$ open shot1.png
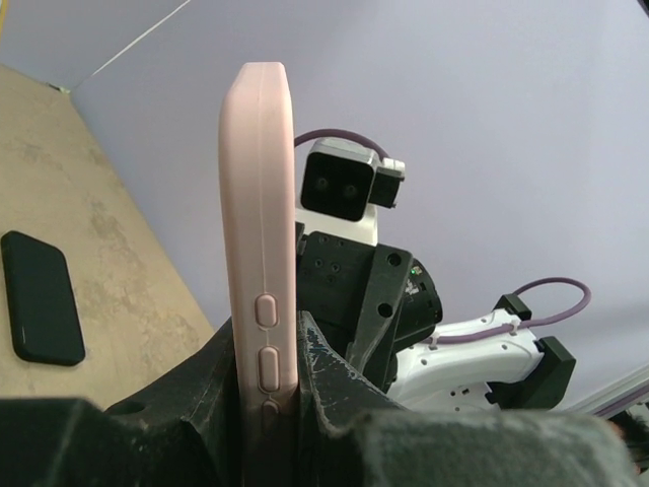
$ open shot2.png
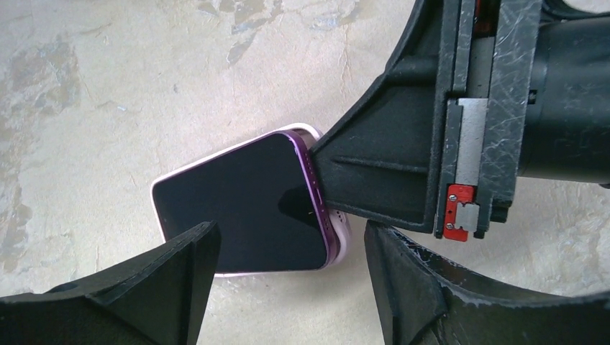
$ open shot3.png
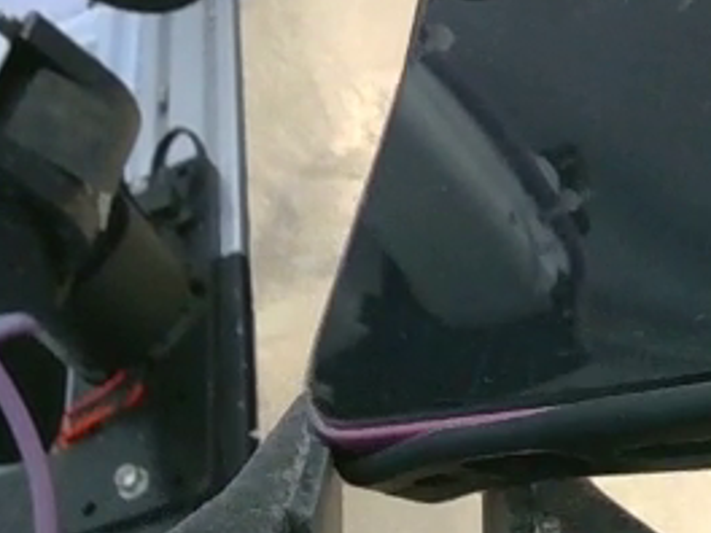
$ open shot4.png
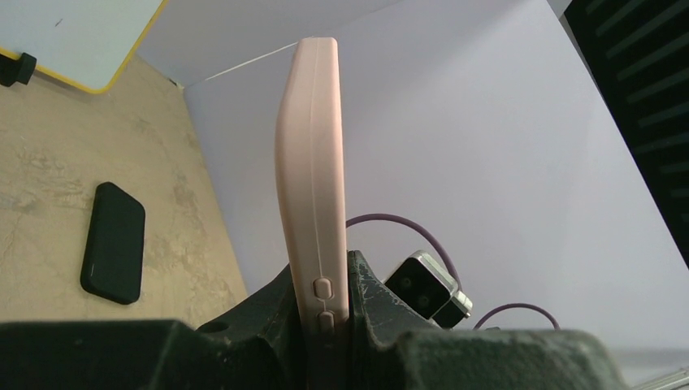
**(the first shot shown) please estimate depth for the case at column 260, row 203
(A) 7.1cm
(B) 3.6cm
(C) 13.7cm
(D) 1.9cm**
A

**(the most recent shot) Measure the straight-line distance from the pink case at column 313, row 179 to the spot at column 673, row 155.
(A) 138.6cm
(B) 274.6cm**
B

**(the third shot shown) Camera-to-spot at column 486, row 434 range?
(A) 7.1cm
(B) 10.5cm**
B

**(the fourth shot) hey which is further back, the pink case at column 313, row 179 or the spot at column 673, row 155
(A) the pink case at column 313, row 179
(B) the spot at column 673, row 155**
B

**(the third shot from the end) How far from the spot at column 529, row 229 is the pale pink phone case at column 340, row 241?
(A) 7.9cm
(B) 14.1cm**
B

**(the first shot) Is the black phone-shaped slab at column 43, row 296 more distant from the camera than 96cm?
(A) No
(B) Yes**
A

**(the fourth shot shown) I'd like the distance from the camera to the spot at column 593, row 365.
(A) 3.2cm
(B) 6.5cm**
A

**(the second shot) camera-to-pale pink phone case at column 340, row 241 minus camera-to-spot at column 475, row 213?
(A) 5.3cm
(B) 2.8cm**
A

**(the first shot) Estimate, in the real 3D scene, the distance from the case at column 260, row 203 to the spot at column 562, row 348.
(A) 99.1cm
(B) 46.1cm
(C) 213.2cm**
B

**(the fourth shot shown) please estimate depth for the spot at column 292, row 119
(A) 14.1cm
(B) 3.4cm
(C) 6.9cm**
C

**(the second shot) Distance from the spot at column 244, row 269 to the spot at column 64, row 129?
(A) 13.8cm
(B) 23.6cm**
B

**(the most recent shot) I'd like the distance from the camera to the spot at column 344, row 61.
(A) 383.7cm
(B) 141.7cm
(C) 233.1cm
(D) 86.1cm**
D

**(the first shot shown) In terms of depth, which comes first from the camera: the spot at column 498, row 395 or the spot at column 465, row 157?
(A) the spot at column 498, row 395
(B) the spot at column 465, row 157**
A

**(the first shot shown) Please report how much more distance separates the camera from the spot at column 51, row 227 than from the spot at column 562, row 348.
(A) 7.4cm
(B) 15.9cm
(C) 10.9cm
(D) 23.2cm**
A

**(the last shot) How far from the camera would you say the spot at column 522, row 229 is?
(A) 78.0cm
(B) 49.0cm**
A

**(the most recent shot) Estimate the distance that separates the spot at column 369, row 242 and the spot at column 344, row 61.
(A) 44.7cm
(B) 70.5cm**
A

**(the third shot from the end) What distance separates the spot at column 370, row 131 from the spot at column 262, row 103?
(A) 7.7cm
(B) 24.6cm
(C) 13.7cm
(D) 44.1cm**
C

